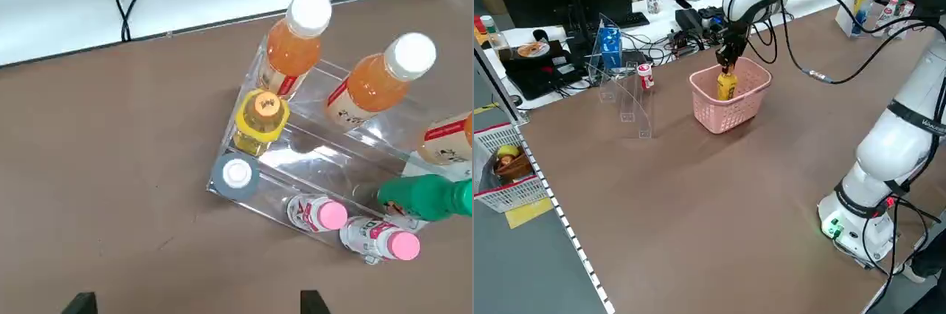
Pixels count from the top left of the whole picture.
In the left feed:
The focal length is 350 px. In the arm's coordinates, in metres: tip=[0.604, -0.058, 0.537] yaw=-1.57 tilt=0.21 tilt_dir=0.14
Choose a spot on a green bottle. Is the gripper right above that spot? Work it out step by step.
Green bottle: at (440, 197)
Spot straight below the gripper: (226, 224)
Gap right in the picture ≈ 0.276 m
Gap up in the picture ≈ 0.044 m
Picture right, in the arm's axes = (cos(yaw), sin(yaw)) = (cos(-1.57), sin(-1.57)) = (0.001, -1.000)
Picture up, in the arm's axes = (-sin(yaw), cos(yaw)) = (1.000, 0.001)
Move = gap right * picture right + gap up * picture up = 0.276 * (0.001, -1.000) + 0.044 * (1.000, 0.001) = (0.044, -0.276) m
Goal = tip + move = (0.604, -0.058) + (0.044, -0.276) = (0.648, -0.334) m
Length of the move = sqrt(0.044^2 + (-0.276)^2) = 0.279 m
Lined up (within 0.02 m)? 0.279 >= 0.02, so no
